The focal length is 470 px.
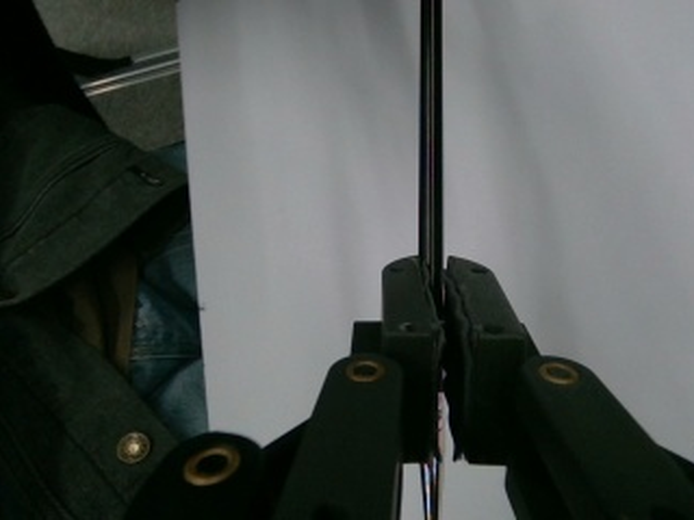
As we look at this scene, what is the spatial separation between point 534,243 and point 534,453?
145mm

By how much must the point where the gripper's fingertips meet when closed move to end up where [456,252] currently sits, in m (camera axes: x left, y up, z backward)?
(-0.030, 0.010, -0.092)

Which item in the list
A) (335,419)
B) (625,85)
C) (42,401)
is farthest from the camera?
(42,401)

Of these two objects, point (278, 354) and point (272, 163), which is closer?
point (278, 354)

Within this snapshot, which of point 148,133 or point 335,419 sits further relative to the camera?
point 148,133

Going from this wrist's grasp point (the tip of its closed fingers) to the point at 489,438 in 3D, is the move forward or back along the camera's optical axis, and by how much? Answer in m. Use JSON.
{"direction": "back", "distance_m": 0.035}

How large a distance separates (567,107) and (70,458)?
32.4 cm

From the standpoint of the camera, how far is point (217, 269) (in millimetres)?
226

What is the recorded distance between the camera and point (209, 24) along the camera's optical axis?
0.949 ft

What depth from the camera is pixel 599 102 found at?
214mm

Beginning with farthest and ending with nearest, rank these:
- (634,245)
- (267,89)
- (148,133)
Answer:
(148,133) > (267,89) > (634,245)

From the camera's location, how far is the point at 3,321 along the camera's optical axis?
281 mm

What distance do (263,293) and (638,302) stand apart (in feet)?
0.52

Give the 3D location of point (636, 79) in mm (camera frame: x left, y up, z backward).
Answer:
(-139, 87, -214)

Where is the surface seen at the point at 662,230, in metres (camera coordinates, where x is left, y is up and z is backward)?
(-0.131, 0.012, -0.185)

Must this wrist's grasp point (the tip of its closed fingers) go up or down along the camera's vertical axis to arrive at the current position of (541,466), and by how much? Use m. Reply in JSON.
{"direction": "down", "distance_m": 0.022}

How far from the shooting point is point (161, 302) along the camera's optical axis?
32.9 centimetres

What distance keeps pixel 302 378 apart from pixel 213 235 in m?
0.09

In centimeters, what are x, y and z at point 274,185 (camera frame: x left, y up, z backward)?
(3.5, 3.7, -23.7)

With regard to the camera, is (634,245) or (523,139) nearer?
(634,245)

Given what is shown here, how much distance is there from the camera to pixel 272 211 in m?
0.23

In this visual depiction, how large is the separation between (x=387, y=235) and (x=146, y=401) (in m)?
0.20

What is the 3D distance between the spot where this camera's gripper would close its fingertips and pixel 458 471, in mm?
96

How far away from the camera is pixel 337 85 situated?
25.2 centimetres

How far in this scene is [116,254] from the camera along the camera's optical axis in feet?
1.07

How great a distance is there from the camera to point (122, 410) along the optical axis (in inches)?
11.33

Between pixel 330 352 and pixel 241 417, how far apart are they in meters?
0.04
